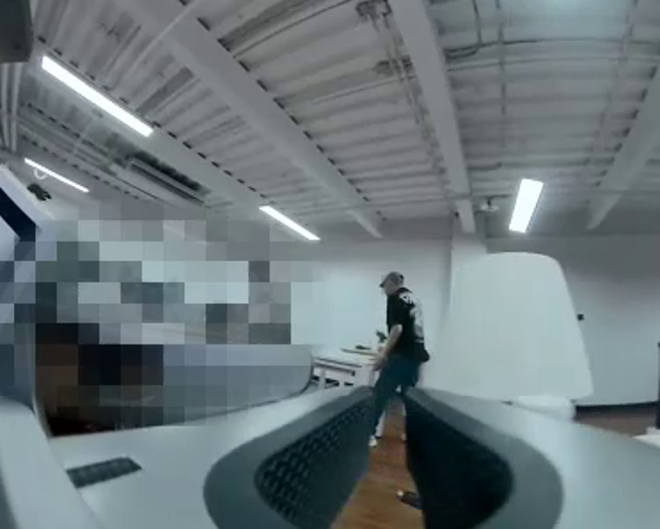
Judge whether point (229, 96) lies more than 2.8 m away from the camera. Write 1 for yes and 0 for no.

0

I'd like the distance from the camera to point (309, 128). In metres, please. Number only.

2.64

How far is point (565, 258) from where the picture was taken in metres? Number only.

2.77

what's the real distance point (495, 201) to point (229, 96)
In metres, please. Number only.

2.88

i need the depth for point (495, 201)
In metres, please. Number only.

2.60

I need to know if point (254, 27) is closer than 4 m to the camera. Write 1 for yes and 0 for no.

1

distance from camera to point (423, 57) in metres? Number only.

1.31

